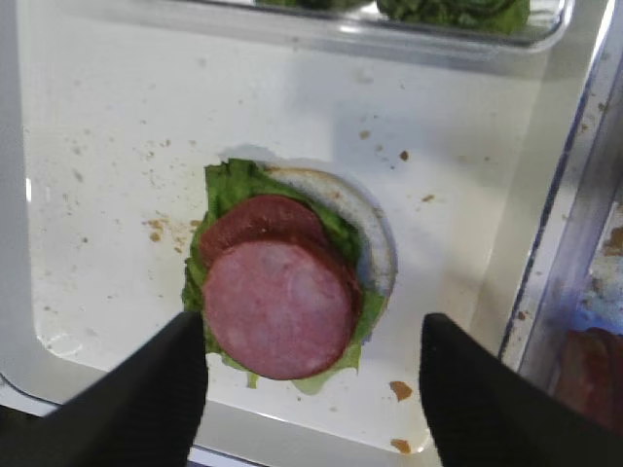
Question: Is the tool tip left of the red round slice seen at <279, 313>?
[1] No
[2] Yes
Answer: 1

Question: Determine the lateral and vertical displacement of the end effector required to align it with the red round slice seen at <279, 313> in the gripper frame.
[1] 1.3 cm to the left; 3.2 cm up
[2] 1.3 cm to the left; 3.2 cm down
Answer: 2

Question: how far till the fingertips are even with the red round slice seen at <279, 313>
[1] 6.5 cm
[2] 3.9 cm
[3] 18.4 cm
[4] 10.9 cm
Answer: 1

